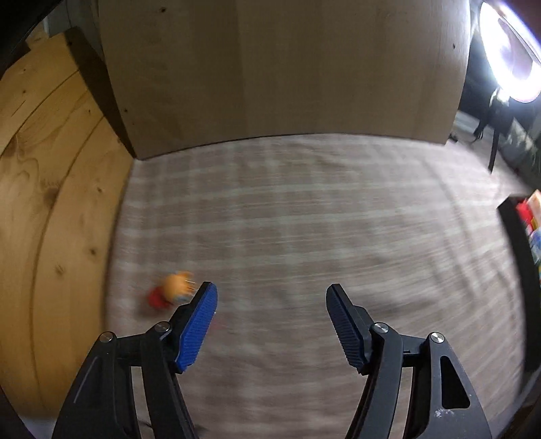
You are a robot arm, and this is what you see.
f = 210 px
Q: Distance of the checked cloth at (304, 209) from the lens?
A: 0.220 m
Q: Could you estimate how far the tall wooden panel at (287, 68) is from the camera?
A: 0.204 m
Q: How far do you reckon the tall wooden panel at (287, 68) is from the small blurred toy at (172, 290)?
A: 0.284 m
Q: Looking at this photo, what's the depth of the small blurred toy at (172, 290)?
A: 0.166 m
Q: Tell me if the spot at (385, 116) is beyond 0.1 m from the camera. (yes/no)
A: yes
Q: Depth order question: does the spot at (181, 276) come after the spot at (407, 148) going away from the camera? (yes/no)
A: no
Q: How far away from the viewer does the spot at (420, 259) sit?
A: 0.191 m
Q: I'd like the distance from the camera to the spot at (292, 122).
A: 0.268 m
